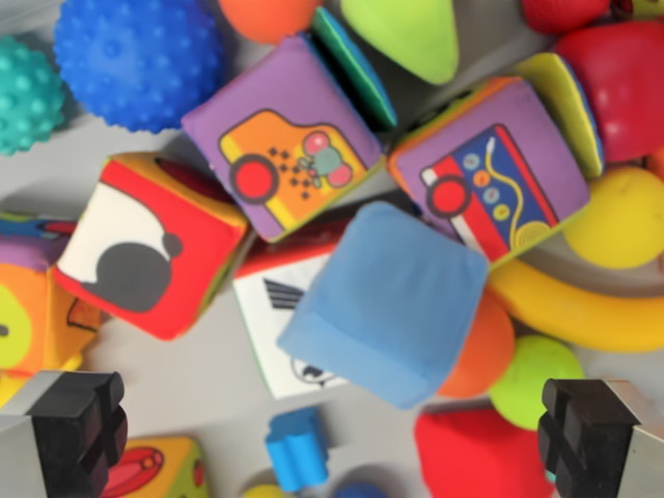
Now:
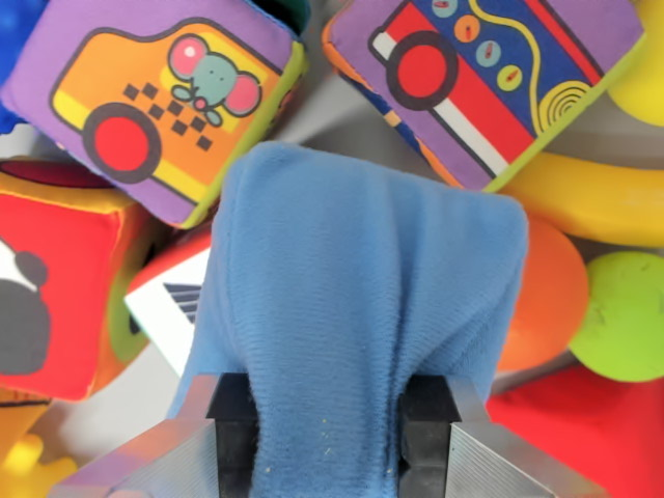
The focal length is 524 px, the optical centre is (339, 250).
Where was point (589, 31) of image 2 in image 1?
[555, 201]
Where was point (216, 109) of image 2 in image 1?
[320, 178]
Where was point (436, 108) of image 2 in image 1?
[452, 219]
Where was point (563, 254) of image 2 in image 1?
[503, 328]
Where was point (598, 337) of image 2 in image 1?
[509, 389]
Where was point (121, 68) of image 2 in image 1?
[273, 136]
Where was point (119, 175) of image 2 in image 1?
[244, 198]
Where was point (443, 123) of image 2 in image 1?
[454, 229]
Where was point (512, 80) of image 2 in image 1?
[502, 214]
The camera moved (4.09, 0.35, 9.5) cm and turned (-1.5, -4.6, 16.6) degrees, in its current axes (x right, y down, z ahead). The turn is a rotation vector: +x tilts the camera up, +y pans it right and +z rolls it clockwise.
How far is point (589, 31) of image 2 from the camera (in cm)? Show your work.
Same point in image 1: (555, 201)
Lens distortion: small
With the camera's turn undone = (555, 201) rotated by (1.5, 4.6, -16.6) degrees = (580, 117)
Disparity in y = 117 - 31 = 86 px
Pixels from centre = 117 - 250 = -133 px
Depth = (focal length * move down - pixels from centre * move ahead) / disparity = (524 * 0.35 - (-133) * 9.5) / 86 = (183.4 - (-1263.5)) / 86 = 1446.9 / 86 = 16.8 cm
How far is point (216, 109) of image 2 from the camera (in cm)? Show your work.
Same point in image 1: (320, 178)
Lens distortion: small
With the camera's turn undone = (320, 178) rotated by (1.5, 4.6, -16.6) degrees = (340, 167)
Disparity in x = 340 - 216 = 124 px
Pixels from centre = 340 - 339 = 1 px
Depth = (focal length * move right - pixels from centre * move ahead) / disparity = (524 * 4.09 - 1 * 9.5) / 124 = (2143.16 - 9.5) / 124 = 2133.66 / 124 = 17.2 cm
